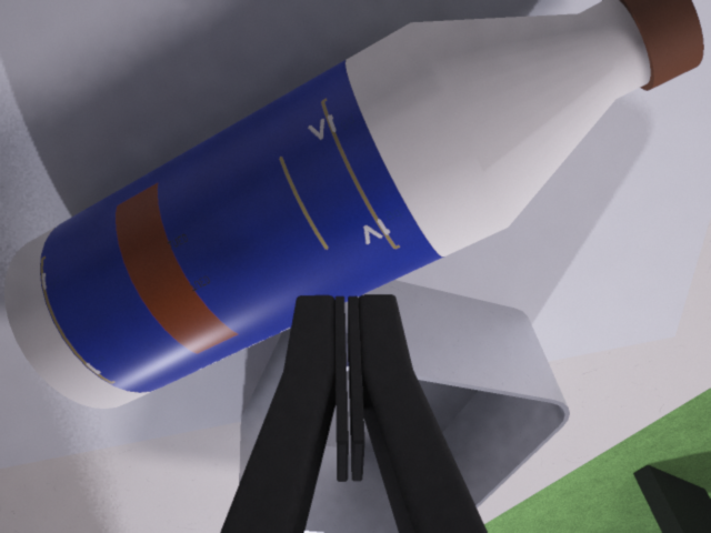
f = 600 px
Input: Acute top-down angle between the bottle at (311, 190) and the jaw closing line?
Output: Roughly 29°
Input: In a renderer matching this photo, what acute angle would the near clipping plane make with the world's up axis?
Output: Roughly 47°
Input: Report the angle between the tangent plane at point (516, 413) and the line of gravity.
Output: Roughly 0°
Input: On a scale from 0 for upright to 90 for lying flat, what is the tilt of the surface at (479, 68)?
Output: Roughly 31°
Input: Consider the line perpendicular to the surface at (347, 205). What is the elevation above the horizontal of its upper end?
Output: Roughly 65°
